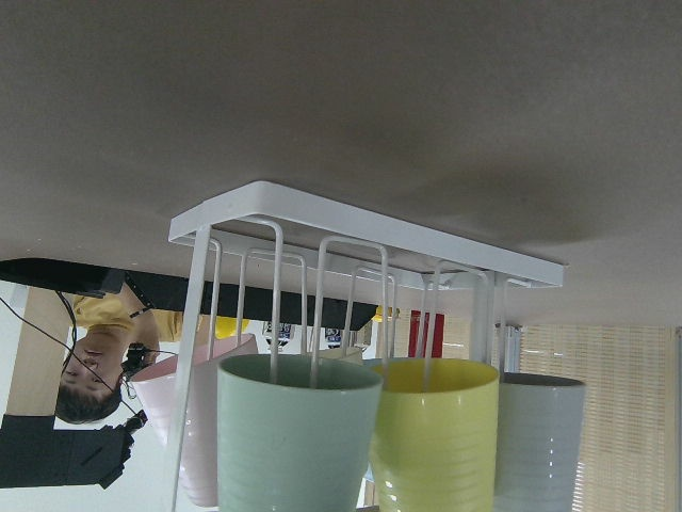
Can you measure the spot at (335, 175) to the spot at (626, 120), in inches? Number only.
3.9

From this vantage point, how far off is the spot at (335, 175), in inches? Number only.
7.6

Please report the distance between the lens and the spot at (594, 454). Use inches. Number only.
49.4

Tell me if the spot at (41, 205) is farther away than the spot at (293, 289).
no

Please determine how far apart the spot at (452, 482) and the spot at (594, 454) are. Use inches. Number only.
49.0

